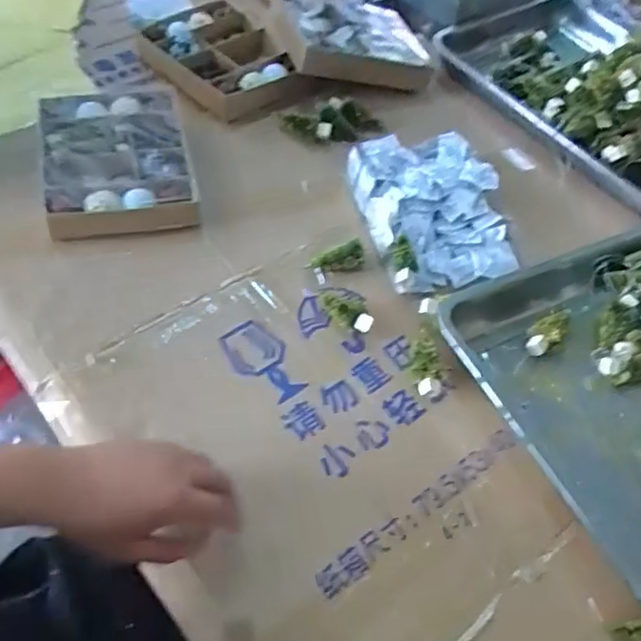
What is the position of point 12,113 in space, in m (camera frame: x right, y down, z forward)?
(-0.420, -0.283, 0.876)

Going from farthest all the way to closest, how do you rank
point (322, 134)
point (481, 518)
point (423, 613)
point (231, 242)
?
point (322, 134) > point (231, 242) > point (481, 518) > point (423, 613)

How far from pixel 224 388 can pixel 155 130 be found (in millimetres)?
367

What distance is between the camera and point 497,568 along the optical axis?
552 millimetres

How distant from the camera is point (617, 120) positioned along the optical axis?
0.836m

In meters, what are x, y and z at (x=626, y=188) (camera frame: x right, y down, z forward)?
(0.397, -0.172, 0.834)

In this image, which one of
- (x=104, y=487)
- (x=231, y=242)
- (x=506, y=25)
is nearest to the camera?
(x=104, y=487)

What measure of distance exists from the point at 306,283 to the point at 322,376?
0.375 feet

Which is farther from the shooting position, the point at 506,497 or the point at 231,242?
the point at 231,242

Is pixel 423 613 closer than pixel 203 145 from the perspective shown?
Yes

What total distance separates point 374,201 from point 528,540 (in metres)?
0.416

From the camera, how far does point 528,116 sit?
2.890 ft

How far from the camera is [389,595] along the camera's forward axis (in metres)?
0.534

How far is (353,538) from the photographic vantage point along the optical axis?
0.558 metres

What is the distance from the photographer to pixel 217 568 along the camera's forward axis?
1.732ft

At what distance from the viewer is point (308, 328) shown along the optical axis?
0.687 metres

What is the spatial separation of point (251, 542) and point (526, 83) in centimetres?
77.9

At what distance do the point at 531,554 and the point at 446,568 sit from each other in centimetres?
8.0

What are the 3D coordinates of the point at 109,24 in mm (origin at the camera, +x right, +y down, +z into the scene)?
(-332, -465, 1008)

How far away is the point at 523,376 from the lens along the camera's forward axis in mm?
663

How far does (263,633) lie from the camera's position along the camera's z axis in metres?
0.508

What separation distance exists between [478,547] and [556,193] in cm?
52.4

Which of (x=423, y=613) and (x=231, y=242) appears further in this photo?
(x=231, y=242)
